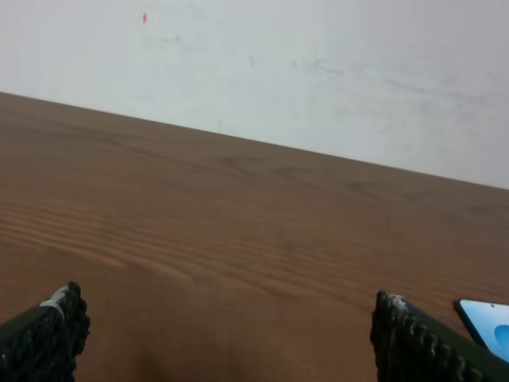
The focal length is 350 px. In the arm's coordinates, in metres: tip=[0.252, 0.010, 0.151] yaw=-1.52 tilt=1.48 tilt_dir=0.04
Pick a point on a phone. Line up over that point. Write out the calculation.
Phone: pixel (502, 327)
Going straight down, the gripper lands: below the picture
Error right in the picture ~ 0.279 m
Error up in the picture ~ 0.144 m
Picture right, in the arm's axes = (cos(yaw), sin(yaw)) = (cos(-1.52), sin(-1.52)) = (0.051, -0.999)
Picture up, in the arm's axes = (-sin(yaw), cos(yaw)) = (0.999, 0.051)
Move = error right * picture right + error up * picture up = 0.279 * (0.051, -0.999) + 0.144 * (0.999, 0.051) = (0.158, -0.271) m
New position = tip + move = (0.252, 0.010) + (0.158, -0.271) = (0.410, -0.261) m
Distance to move = sqrt(0.158**2 + (-0.271)**2) = 0.314 m
Lined up already (within 0.02 m)? 0.314 >= 0.02, so no
